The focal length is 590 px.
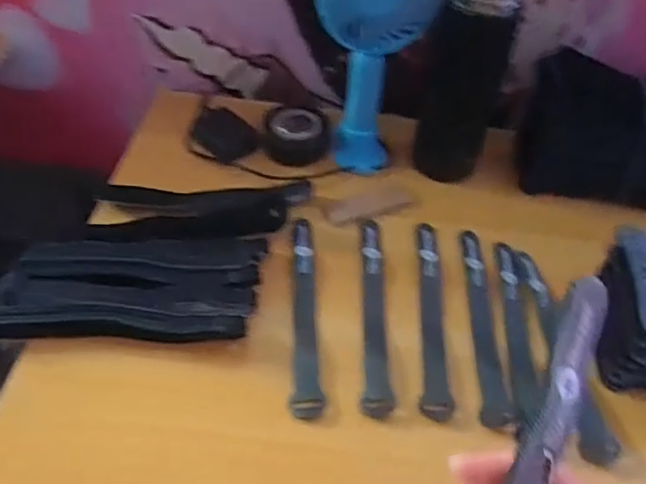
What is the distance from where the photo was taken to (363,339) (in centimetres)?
48.3

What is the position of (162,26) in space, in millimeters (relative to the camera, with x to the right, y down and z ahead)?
(-196, -263, 726)

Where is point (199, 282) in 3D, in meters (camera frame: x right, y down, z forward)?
(-0.102, 0.033, 0.489)

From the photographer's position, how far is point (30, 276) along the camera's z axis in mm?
467

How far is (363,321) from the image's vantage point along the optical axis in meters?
0.497

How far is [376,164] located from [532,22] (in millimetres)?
255

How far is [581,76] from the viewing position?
0.622 metres

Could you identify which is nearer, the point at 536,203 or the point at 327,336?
the point at 327,336

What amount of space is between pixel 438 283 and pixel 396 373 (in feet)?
0.343

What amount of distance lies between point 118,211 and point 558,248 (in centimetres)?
42.3

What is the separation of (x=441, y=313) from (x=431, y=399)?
0.284ft

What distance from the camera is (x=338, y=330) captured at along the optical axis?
0.488 meters

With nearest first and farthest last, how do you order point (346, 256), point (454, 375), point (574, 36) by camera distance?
point (454, 375)
point (346, 256)
point (574, 36)

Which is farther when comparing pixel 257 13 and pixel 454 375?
pixel 257 13

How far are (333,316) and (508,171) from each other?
0.299 meters

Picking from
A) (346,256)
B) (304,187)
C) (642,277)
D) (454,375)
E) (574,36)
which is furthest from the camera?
(574,36)

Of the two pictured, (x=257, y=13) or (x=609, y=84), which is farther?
(x=257, y=13)

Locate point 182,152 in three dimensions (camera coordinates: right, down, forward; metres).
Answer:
(-0.154, -0.098, 0.651)

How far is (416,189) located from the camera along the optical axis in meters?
0.635

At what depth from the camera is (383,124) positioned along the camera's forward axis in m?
0.667

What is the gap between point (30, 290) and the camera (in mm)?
460

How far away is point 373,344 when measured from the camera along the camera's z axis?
1.580ft

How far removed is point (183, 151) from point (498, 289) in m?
0.362
